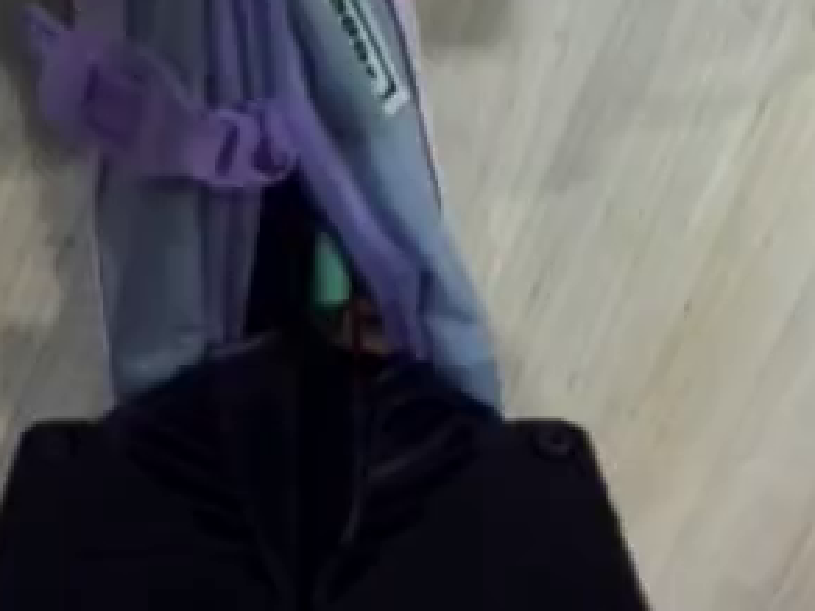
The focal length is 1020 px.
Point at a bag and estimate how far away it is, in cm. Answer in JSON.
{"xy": [230, 68], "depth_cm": 17.6}
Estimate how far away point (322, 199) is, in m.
0.181
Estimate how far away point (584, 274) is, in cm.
28.6
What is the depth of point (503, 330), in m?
0.288
